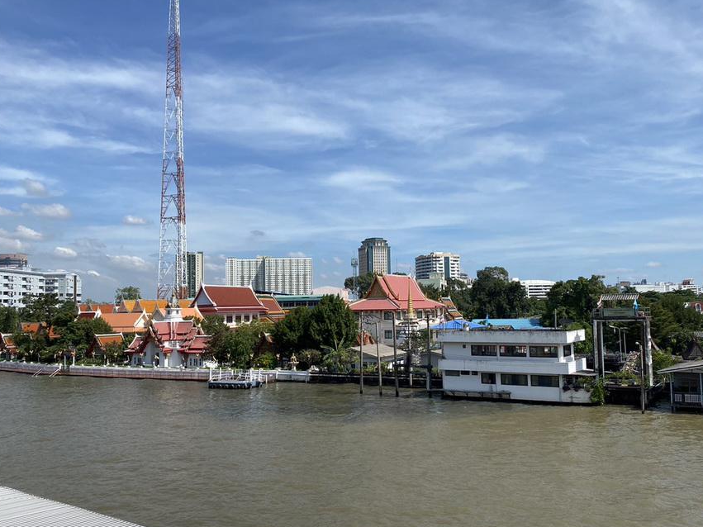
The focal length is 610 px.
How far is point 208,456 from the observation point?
75.3ft

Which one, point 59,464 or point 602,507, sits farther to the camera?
point 59,464

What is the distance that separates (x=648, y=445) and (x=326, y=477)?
1257 centimetres

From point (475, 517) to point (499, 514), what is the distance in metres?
0.69

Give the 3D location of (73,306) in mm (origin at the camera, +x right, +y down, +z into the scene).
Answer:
(-29110, 4520, 64769)

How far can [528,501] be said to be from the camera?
656 inches

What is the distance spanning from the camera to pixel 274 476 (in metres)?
19.9

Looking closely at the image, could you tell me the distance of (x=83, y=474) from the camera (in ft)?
68.6

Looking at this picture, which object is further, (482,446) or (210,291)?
(210,291)

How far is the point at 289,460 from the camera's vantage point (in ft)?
71.8

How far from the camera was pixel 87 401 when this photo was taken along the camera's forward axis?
38893mm

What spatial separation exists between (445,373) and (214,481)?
19.8 meters

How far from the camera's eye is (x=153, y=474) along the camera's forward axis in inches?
813

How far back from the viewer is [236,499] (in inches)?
694

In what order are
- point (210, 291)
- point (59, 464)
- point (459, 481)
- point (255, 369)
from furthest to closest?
point (210, 291), point (255, 369), point (59, 464), point (459, 481)

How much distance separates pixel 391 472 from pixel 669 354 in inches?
1082

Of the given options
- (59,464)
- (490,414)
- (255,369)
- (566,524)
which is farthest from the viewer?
(255,369)

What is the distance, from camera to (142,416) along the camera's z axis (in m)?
32.6

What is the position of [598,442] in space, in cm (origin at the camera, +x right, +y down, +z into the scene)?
(978, 709, 2351)

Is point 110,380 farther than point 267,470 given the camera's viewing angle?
Yes

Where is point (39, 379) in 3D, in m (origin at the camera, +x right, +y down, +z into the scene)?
(-26.65, 9.97, 52.76)

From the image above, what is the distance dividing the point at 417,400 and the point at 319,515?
20.6m

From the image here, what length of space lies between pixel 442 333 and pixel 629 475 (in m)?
18.4
